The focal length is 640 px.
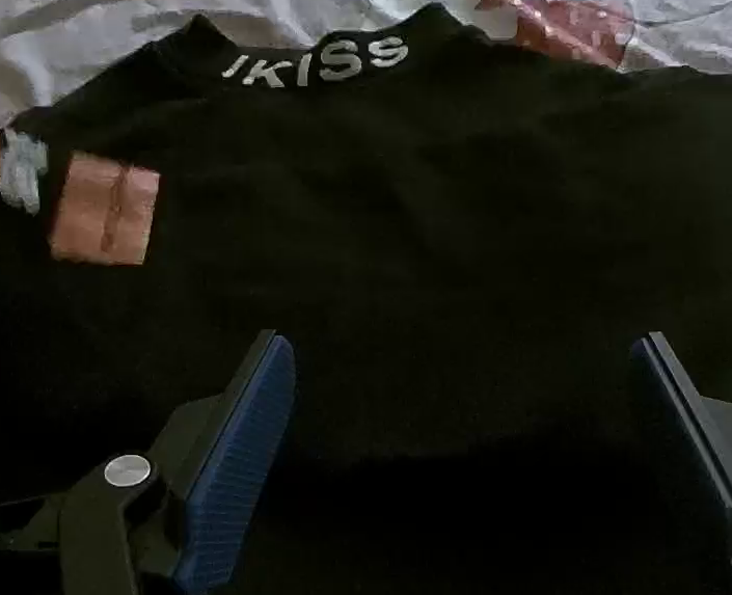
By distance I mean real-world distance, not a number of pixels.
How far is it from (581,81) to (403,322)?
0.432 feet

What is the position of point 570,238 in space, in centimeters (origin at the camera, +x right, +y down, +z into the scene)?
(6.6, -1.8, 19.8)

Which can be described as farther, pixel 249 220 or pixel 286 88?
pixel 286 88

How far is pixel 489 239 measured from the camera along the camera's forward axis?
0.210 metres

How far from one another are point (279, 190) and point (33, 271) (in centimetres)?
11.0

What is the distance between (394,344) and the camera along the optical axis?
0.647 feet

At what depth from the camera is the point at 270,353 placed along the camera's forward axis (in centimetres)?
11.4

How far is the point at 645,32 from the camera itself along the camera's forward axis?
0.860 feet

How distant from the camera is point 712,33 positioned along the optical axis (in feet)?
0.820

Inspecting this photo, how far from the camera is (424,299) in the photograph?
20.5 cm

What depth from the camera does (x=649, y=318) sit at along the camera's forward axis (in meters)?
0.174

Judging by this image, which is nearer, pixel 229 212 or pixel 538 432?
pixel 538 432

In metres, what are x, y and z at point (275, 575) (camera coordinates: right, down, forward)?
(-0.027, 0.077, 0.164)

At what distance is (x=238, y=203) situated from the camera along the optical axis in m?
0.250

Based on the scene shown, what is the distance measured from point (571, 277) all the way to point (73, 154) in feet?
0.804

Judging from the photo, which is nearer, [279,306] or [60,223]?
[279,306]

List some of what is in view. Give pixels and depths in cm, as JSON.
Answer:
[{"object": "black shirt", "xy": [414, 210], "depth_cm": 22.8}]

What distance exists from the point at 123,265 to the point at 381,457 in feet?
0.439
